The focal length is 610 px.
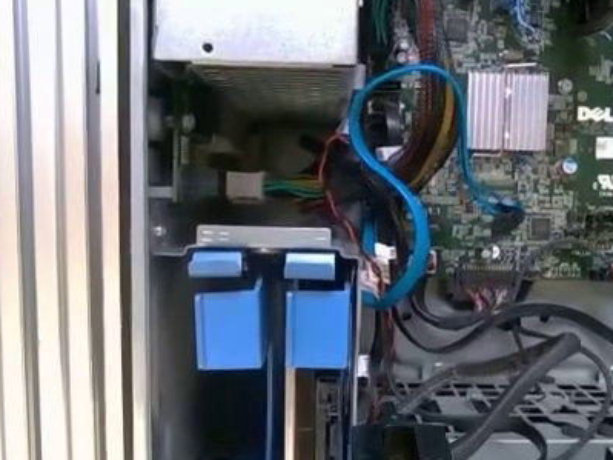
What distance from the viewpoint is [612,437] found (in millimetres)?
260

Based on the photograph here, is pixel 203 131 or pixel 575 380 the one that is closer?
pixel 203 131

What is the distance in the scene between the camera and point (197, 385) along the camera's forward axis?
0.281 meters

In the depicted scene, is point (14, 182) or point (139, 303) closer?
point (139, 303)

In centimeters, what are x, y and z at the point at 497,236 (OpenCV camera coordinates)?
(10.6, 0.3, 33.2)

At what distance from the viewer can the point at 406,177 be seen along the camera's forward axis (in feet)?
0.914

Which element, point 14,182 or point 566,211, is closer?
point 566,211

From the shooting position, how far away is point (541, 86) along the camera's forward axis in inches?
12.54

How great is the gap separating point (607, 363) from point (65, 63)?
14.18 inches

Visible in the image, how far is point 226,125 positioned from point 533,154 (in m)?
0.174

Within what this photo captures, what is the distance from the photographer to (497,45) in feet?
1.070

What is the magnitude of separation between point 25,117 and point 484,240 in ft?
0.889

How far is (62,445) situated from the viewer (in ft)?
1.223

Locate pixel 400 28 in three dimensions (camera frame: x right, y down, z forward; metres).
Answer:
(0.047, -0.099, 0.302)

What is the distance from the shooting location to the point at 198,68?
20.1cm

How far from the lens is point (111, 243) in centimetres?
36.4

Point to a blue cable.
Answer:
(401,193)

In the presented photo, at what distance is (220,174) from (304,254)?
46 millimetres
